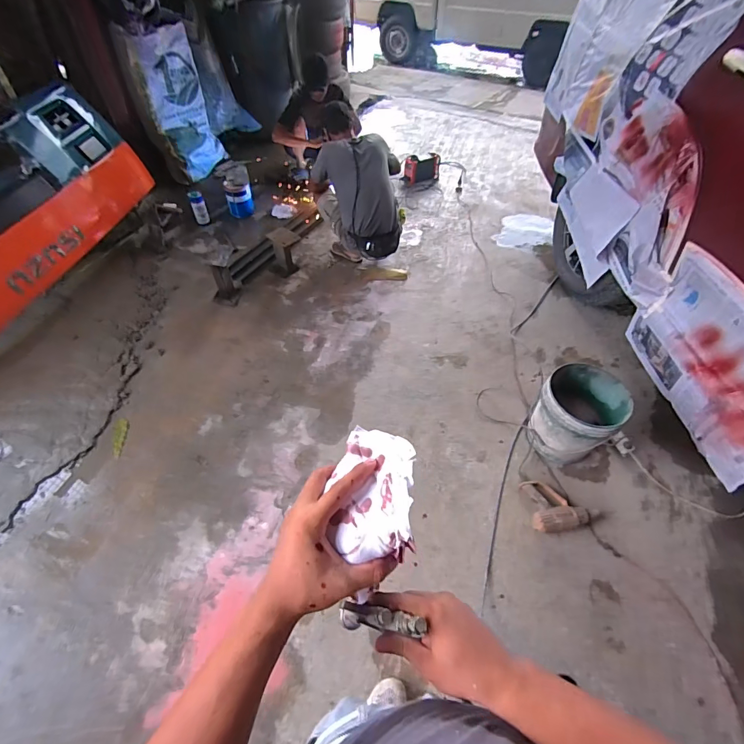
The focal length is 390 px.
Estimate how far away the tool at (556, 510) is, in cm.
150.1
